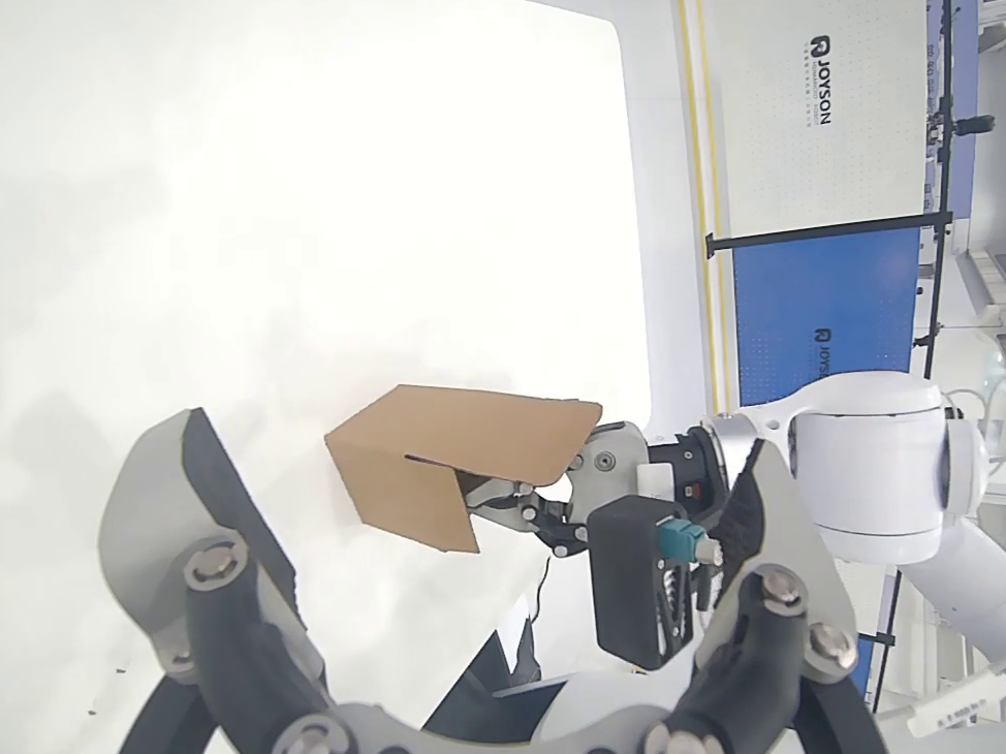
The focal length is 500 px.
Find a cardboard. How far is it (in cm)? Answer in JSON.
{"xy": [402, 459], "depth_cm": 30.4}
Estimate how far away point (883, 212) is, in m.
2.419
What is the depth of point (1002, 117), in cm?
366.2
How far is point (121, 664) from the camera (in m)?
0.254
